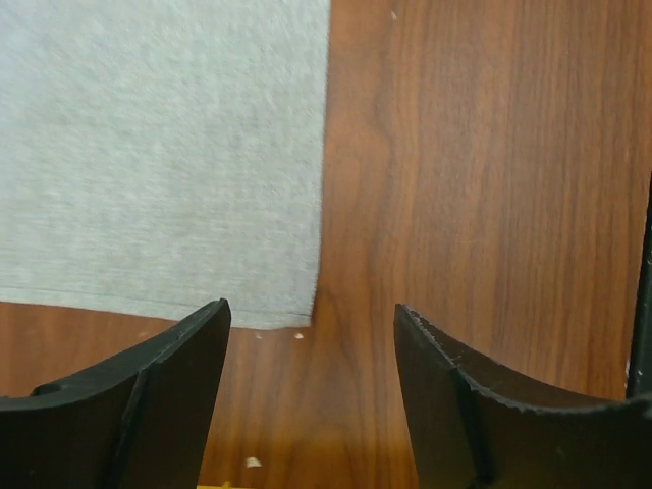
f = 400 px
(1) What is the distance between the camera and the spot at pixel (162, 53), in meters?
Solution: 0.252 m
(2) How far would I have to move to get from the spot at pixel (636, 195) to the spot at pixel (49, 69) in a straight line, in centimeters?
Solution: 37.5 cm
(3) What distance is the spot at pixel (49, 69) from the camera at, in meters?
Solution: 0.260 m
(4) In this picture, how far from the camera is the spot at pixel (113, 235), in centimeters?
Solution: 25.8 cm
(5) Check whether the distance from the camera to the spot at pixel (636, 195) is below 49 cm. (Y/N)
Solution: Y
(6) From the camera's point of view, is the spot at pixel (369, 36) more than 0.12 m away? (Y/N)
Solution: Y
